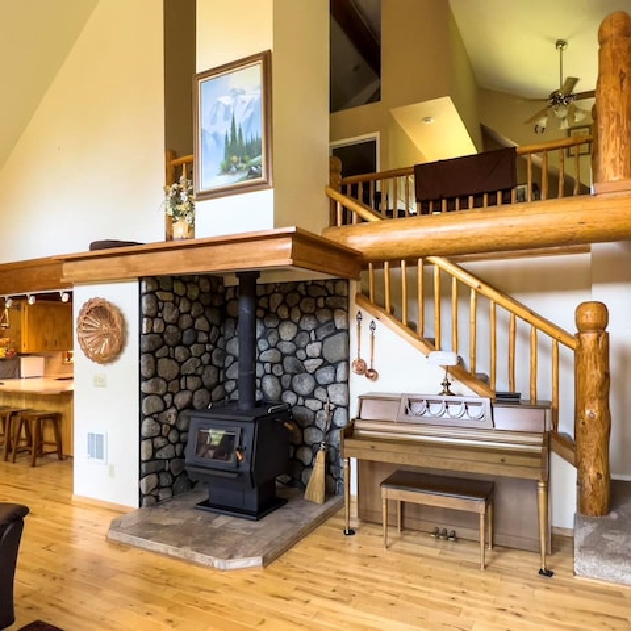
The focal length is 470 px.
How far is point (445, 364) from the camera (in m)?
3.42
